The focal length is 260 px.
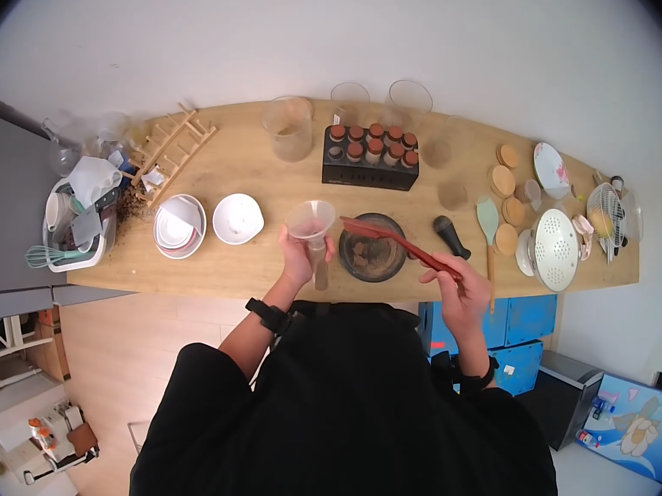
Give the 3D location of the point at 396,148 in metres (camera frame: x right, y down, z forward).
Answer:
(0.129, -0.199, 0.485)

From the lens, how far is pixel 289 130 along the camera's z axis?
1.995 feet

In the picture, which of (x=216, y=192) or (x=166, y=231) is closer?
(x=166, y=231)

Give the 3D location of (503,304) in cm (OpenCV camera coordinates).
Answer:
(97.2, 30.3, 122.2)

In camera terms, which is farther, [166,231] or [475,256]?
[475,256]

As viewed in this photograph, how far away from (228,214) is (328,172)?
0.812 ft

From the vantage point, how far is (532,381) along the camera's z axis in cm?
129.1

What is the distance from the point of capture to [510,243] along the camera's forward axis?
620mm

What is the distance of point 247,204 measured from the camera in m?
0.57

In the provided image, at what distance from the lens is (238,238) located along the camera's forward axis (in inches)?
22.38

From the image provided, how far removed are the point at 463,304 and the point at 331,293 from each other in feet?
1.20

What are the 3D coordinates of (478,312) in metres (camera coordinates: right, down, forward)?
(0.163, 0.069, 0.250)

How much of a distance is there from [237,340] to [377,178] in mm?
439

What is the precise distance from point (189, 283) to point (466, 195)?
746 millimetres

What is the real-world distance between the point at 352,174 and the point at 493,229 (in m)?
0.41

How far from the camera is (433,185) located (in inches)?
24.44

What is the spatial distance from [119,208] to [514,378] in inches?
86.96

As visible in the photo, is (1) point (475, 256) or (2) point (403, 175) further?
(1) point (475, 256)

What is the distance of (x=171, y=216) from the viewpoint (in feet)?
1.73

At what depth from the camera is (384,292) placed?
0.57 meters

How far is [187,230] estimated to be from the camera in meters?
0.52
